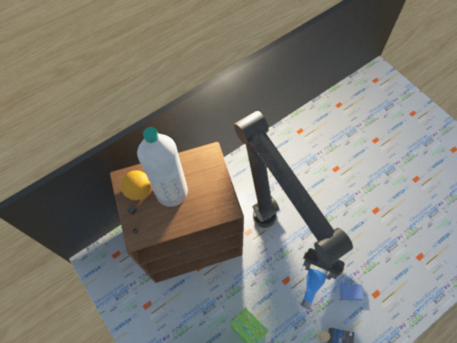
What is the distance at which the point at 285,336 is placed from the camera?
1.345m

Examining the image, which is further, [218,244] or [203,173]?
[218,244]

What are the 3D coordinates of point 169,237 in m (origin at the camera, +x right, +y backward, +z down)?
(-0.155, -1.076, 0.174)

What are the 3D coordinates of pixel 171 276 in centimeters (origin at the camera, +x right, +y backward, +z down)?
(-19.9, -143.3, 36.7)

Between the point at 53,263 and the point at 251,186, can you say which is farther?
the point at 53,263

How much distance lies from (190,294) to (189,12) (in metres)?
2.297

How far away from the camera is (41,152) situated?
2539mm

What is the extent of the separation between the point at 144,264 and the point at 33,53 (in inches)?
89.70

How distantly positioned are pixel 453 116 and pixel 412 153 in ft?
4.013

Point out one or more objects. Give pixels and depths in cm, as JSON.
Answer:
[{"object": "box", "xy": [351, 292], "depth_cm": 137.2}]

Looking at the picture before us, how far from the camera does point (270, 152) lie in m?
1.096

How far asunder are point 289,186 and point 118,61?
2.164 m

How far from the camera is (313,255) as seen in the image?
46.38 inches

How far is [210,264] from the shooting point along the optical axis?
57.06 inches

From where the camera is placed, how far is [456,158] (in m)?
1.621

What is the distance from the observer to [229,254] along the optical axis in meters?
1.463

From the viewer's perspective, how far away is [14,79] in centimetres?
279.5

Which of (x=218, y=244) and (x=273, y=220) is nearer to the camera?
(x=218, y=244)
